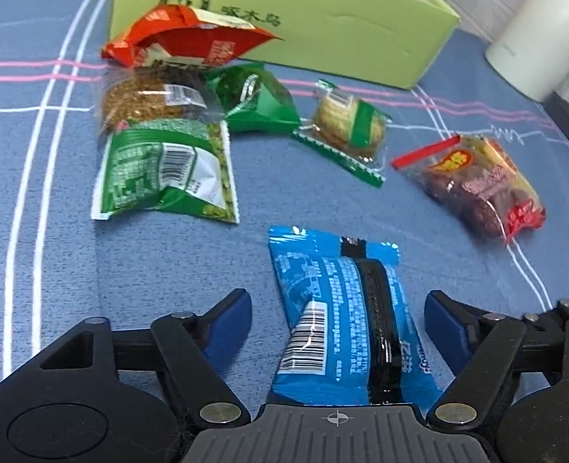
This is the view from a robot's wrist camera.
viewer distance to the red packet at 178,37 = 184 mm.
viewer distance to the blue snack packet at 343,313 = 163 mm.
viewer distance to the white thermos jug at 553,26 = 427 mm.
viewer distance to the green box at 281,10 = 262 mm.
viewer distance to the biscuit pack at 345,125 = 252 mm.
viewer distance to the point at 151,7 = 234 mm.
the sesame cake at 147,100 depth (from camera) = 196 mm.
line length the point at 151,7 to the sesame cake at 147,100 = 94 mm.
